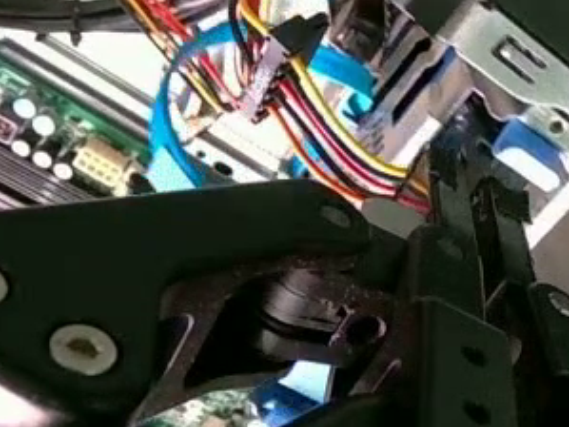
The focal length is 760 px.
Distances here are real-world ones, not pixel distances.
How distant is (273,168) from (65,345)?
288 mm

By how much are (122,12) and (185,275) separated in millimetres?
206

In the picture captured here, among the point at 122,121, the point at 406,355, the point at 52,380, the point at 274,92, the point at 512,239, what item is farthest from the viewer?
the point at 122,121

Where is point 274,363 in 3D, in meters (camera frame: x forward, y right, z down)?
(0.111, -0.001, 0.022)

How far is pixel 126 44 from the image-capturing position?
33.4cm

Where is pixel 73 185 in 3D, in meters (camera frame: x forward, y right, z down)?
(0.353, -0.091, -0.012)

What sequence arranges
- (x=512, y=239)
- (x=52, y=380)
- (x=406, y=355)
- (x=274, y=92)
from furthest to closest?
1. (x=274, y=92)
2. (x=512, y=239)
3. (x=406, y=355)
4. (x=52, y=380)

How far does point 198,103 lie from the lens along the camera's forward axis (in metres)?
0.325

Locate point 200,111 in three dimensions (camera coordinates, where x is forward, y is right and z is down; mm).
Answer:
(331, -34, -43)

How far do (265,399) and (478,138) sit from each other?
0.100 meters

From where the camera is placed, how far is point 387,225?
0.129 m

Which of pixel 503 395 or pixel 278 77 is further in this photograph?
pixel 278 77

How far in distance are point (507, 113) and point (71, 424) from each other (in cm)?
13.6

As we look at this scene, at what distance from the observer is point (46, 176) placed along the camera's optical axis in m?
0.349

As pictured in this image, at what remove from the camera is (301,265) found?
10.4 cm

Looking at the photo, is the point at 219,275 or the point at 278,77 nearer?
the point at 219,275

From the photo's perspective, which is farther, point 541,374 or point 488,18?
point 488,18

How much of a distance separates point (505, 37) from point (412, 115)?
0.180 ft

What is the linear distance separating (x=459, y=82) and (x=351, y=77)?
4.2 cm

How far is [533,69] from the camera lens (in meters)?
0.157

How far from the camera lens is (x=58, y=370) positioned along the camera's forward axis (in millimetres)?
69

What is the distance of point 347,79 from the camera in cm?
22.6

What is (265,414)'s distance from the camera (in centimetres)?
22.6
